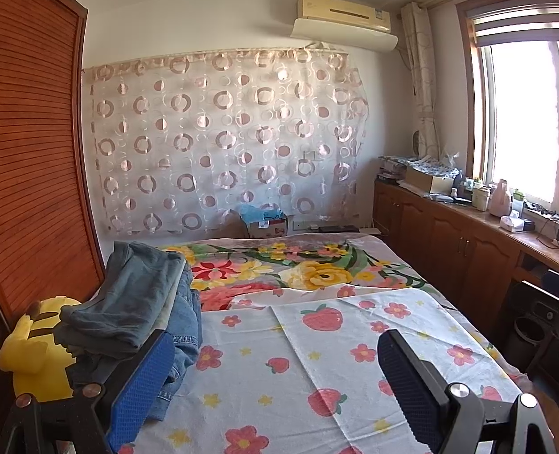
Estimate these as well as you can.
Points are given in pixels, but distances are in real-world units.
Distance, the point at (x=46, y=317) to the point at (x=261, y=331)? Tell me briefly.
Close to 58.9 cm.

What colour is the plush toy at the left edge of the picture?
Yellow

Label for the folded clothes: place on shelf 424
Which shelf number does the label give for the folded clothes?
Shelf 424

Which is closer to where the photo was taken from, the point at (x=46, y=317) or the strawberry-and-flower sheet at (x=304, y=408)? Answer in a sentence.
It looks like the strawberry-and-flower sheet at (x=304, y=408) is nearer.

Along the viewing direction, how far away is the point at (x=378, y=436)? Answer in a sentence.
I'd say 24.4 cm.

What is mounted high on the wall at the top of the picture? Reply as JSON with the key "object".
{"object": "air conditioner"}

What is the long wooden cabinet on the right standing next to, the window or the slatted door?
The long wooden cabinet is next to the window.

